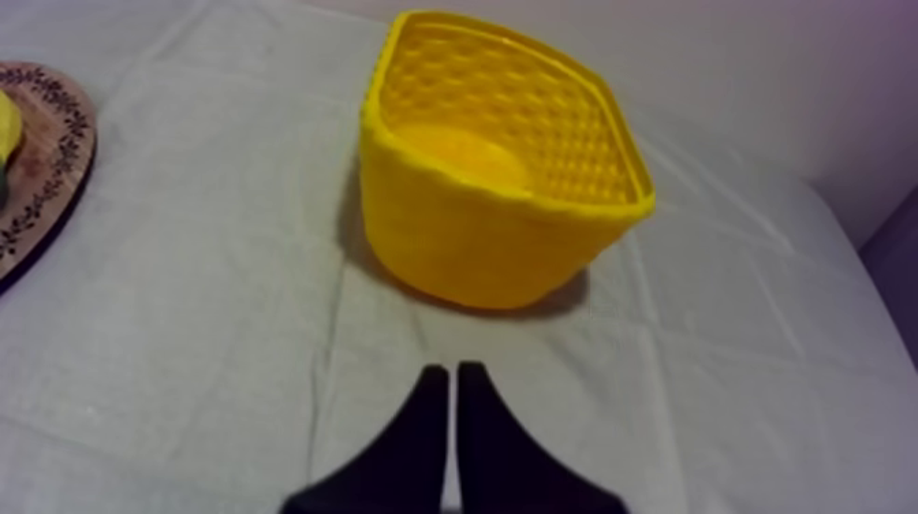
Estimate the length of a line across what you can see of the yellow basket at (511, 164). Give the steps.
Physical size: about 15.0 cm
Opposite edges: (362, 125), (640, 218)
Size in the image = sqrt((640 - 362)^2 + (218 - 125)^2) = 293 px
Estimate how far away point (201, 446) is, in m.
0.215
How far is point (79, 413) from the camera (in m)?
0.198
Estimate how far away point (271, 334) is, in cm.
26.8
